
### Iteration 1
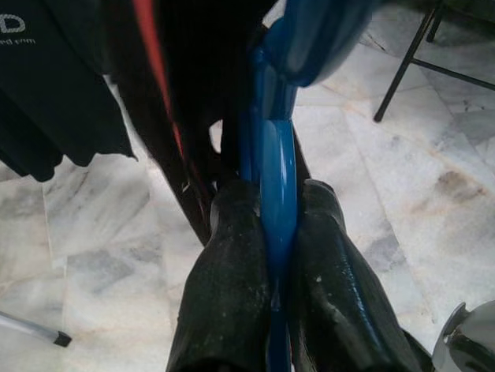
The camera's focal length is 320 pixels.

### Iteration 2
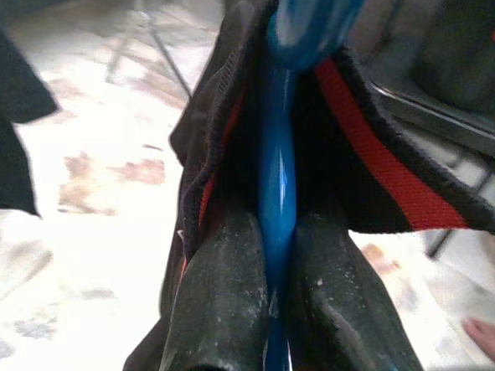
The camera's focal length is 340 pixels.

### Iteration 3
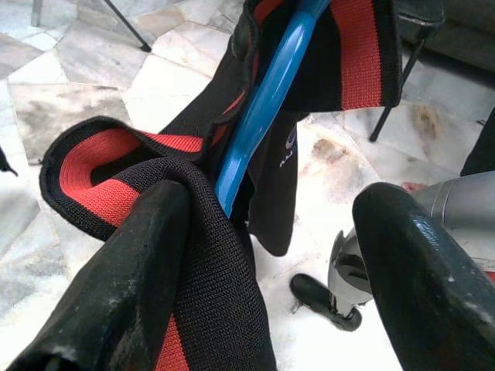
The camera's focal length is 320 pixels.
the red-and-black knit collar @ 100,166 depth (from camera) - 10cm
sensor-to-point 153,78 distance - 107cm
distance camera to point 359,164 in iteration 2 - 7cm
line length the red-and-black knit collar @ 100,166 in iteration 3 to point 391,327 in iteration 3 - 10cm
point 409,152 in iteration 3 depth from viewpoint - 105cm
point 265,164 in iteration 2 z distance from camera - 7cm
